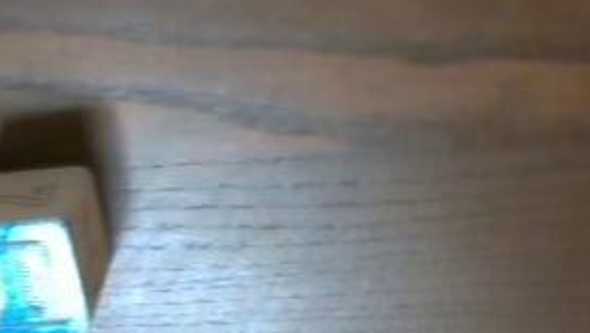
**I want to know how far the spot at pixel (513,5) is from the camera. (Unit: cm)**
16.1 cm

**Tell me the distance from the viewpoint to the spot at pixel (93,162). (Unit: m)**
0.170 m

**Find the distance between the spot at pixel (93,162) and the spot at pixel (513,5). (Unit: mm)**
104 mm

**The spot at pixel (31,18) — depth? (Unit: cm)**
15.5 cm

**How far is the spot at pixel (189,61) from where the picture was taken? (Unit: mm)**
161 mm

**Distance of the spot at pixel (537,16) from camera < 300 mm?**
Yes

